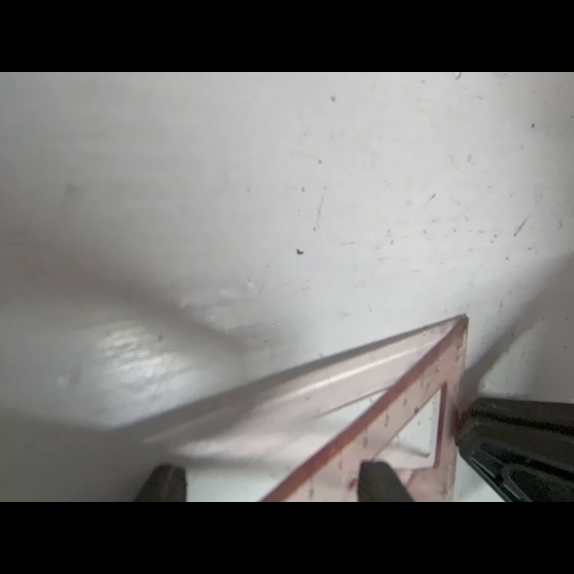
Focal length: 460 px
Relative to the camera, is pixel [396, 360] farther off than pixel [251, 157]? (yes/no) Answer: yes
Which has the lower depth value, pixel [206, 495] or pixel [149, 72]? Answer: pixel [149, 72]
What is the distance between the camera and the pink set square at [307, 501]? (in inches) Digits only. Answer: 5.2
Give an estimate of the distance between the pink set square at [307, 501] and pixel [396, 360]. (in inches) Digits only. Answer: 1.7
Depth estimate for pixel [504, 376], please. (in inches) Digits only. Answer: 7.4
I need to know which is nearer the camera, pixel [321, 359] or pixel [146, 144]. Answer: pixel [146, 144]
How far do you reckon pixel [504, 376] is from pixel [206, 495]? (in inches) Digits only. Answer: 5.0
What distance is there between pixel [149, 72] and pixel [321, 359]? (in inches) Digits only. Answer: 3.0
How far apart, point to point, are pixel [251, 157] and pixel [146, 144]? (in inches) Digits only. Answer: 0.8
